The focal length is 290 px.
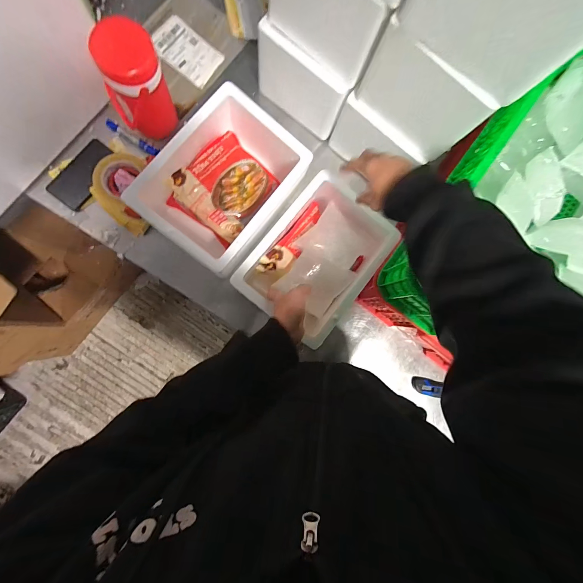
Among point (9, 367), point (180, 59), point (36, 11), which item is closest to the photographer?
point (36, 11)

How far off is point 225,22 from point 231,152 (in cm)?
38.6

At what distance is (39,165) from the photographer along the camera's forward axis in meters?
0.632

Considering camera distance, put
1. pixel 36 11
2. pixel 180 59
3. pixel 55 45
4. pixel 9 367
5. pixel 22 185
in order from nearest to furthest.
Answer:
pixel 36 11, pixel 55 45, pixel 22 185, pixel 180 59, pixel 9 367

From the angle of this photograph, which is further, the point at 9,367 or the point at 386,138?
the point at 9,367

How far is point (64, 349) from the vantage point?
1.294 m

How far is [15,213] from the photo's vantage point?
3.799ft

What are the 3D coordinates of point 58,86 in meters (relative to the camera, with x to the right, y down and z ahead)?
(-0.439, -0.387, 0.556)

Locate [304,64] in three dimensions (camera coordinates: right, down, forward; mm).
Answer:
(29, -468, 593)

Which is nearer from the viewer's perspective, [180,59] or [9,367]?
[180,59]

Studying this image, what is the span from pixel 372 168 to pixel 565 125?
0.461 meters

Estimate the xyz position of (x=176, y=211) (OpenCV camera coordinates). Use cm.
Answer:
(-26.6, -18.5, 67.7)

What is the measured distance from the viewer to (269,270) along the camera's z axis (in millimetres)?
642

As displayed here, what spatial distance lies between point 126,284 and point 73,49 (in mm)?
1052

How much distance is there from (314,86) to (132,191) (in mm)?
441

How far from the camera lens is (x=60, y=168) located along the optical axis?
25.81 inches

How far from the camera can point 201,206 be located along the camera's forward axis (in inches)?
23.70

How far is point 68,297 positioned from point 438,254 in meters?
1.397

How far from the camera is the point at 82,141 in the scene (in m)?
0.662

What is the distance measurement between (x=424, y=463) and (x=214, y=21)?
102.2cm

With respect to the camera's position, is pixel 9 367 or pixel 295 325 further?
pixel 9 367

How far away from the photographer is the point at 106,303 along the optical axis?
1.349 meters

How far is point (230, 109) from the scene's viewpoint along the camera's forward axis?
23.55 inches
